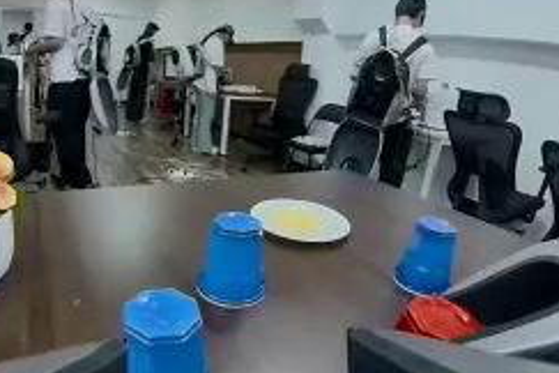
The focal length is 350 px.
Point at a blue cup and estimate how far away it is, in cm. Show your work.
Position in the image: (231, 279)
Edge pixels: (205, 260), (263, 260)
Apparent size = 263 - 205 = 58 px
Actual size ≈ 5.6 cm
Depth = focal length · actual size / apparent size = 350 · 5.6 / 58 = 33.8 cm
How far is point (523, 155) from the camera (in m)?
1.89
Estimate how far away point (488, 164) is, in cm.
166.0
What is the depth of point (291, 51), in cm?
366.6
